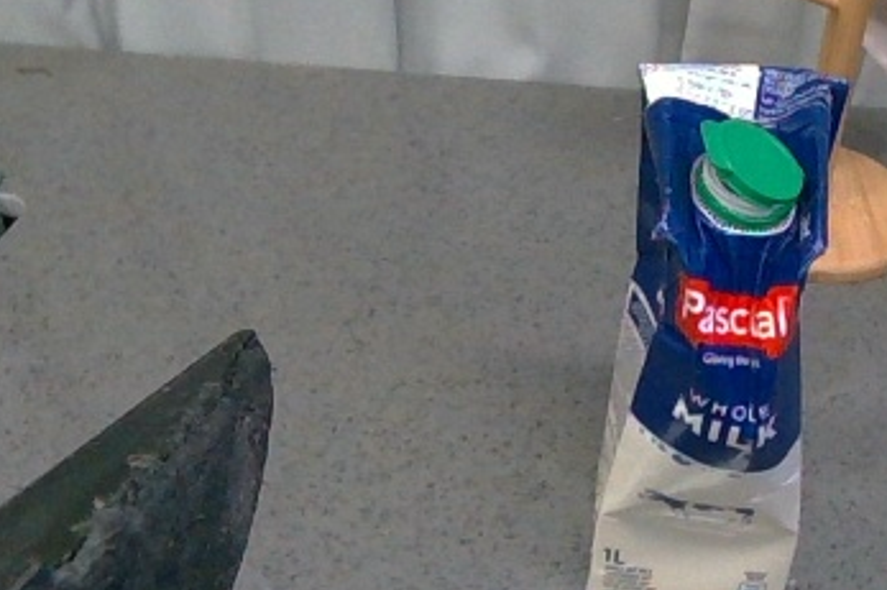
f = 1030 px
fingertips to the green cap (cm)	19.1
